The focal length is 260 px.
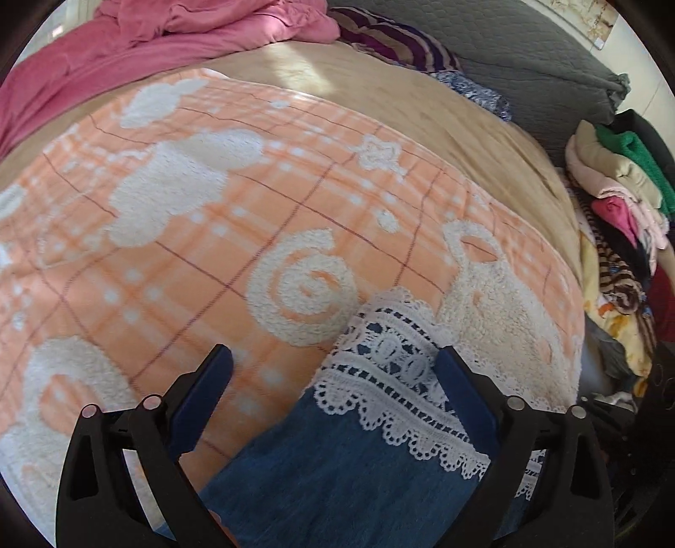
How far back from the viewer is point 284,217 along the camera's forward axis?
15.9 centimetres

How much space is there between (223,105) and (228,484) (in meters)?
0.317

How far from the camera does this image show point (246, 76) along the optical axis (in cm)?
28.7

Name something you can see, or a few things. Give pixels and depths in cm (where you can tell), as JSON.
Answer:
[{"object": "striped pillow", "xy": [395, 41]}, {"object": "grey headboard", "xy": [527, 63]}, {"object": "orange-and-white fleece blanket", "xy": [211, 253], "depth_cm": 13.5}, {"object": "pink duvet", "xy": [168, 38]}, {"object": "white lace hem", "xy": [391, 370]}]

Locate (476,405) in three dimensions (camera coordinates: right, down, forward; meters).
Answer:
(0.048, 0.044, 0.070)

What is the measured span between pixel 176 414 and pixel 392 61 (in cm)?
86.9

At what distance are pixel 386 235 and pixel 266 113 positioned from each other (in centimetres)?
18.3

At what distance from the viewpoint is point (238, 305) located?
12.6 centimetres

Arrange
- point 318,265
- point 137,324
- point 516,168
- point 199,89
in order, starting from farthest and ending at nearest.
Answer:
point 516,168, point 199,89, point 318,265, point 137,324

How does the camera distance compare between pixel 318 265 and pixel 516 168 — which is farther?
pixel 516 168

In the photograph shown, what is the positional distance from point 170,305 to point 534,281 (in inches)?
11.53

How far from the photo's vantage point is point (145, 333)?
10.4 cm

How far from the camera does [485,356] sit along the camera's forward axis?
142 millimetres

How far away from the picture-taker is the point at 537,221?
0.264m

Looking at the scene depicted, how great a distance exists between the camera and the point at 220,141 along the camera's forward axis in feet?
0.590

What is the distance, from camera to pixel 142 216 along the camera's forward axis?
134 mm

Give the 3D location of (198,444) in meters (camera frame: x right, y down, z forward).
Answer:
(-0.061, 0.076, 0.087)

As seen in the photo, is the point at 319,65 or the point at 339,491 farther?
the point at 319,65
